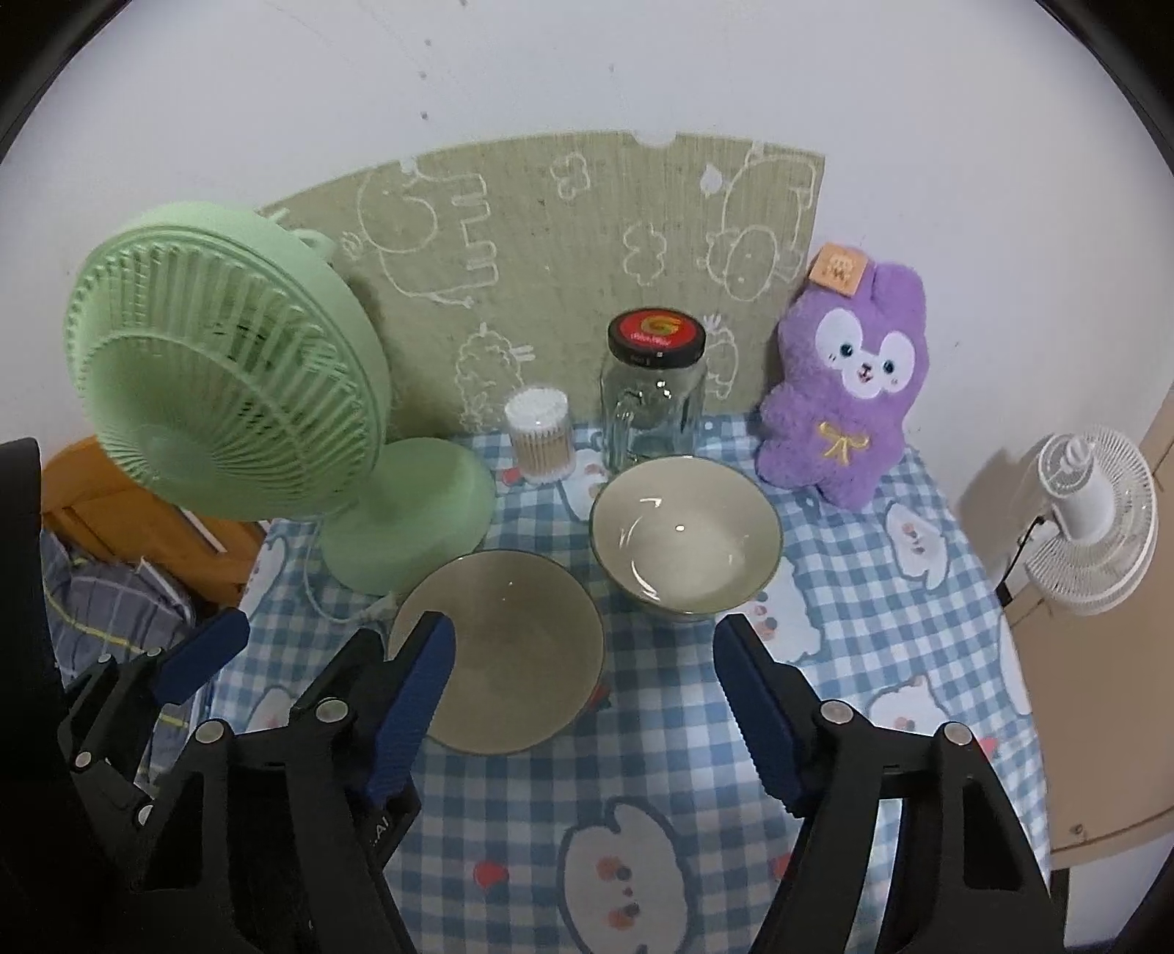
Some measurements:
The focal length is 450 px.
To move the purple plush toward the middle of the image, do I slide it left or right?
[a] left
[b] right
a
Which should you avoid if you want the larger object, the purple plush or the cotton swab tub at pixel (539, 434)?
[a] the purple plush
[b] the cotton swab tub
b
